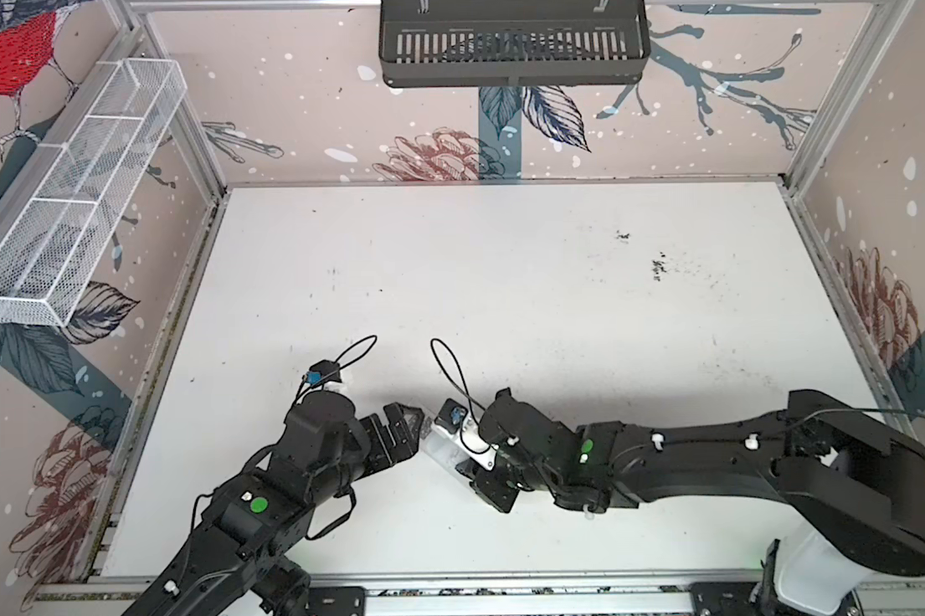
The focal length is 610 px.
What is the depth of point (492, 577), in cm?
80.0
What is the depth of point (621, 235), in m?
1.156
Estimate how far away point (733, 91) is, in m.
1.141
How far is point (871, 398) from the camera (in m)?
0.946
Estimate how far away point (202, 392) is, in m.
0.966
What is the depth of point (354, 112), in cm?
117.7
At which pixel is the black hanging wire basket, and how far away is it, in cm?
(423, 39), 97.9 cm
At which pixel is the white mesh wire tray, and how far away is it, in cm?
(37, 272), 72.2 cm
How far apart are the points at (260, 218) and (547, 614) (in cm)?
87.0
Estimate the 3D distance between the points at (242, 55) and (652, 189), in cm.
83.7
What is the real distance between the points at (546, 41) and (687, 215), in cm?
43.9
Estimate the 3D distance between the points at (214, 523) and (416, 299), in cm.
55.5
